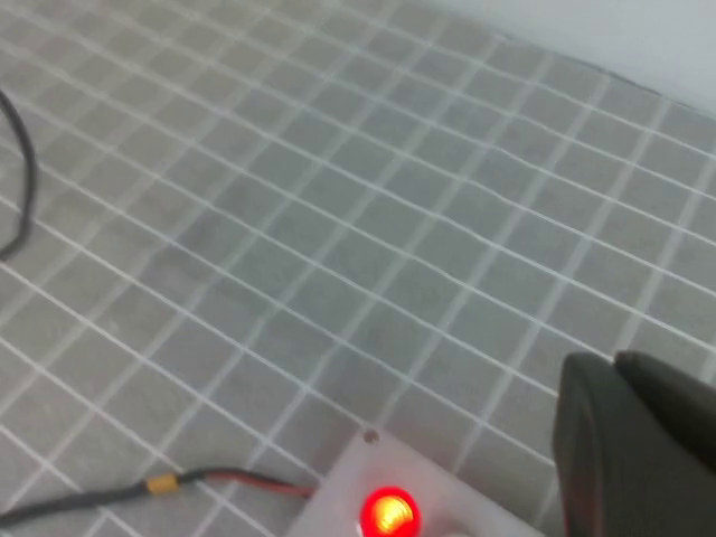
### What distance is the spot at column 316, row 91 from the camera at?
[1] 0.141 m
[2] 0.355 m
[3] 0.562 m
[4] 0.224 m
[3] 0.562 m

### What's the camera depth reading for the spot at column 401, row 264?
[1] 0.459 m
[2] 0.762 m
[1] 0.459 m

### So how far away from us is the spot at column 431, row 72 in this picture?
[1] 0.132 m
[2] 0.275 m
[3] 0.570 m
[4] 0.064 m
[3] 0.570 m

### For this image, determine the depth of the spot at column 460, row 514.
[1] 0.298 m
[2] 0.156 m
[1] 0.298 m

### What's the camera depth reading for the spot at column 509, row 131?
[1] 0.893 m
[2] 0.526 m
[3] 0.310 m
[2] 0.526 m

### What is the depth value of the spot at column 586, row 214?
[1] 1.408 m
[2] 0.476 m
[3] 0.819 m
[2] 0.476 m

### Under 0.7 m from the camera, the spot at column 305, row 273?
[1] No
[2] Yes
[2] Yes

